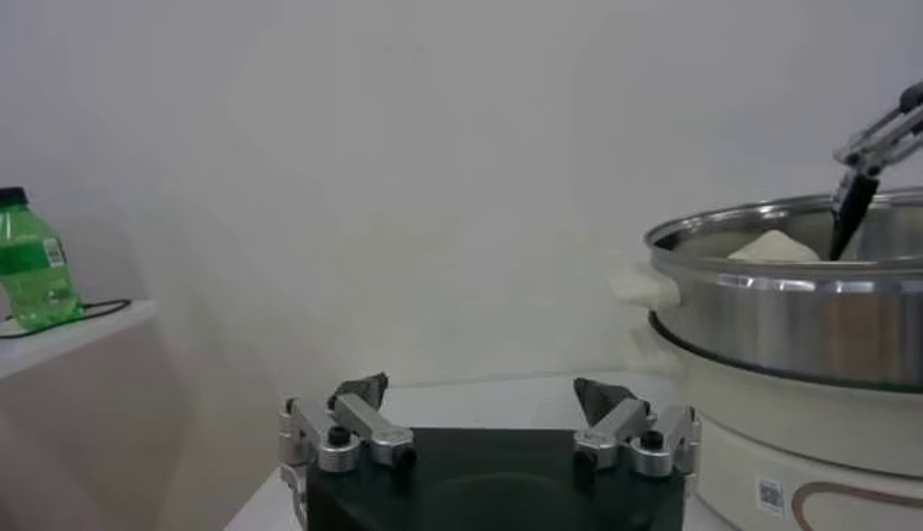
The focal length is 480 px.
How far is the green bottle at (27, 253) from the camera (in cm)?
56.6
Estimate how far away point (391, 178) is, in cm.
66.2
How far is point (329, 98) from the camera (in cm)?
65.0
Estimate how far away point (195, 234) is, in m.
0.738
